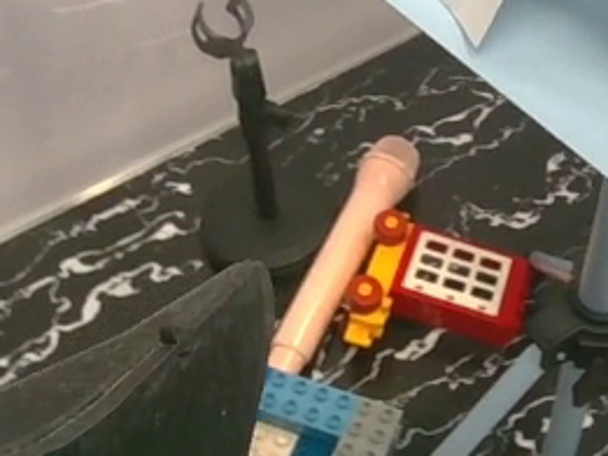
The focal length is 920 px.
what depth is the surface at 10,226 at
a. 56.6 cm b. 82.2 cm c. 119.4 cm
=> b
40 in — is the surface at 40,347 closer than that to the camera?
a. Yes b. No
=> a
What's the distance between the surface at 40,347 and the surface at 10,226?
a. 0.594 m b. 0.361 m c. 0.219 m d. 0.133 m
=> d
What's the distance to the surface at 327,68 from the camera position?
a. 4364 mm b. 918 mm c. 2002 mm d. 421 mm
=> b
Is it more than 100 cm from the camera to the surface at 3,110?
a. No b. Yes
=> a
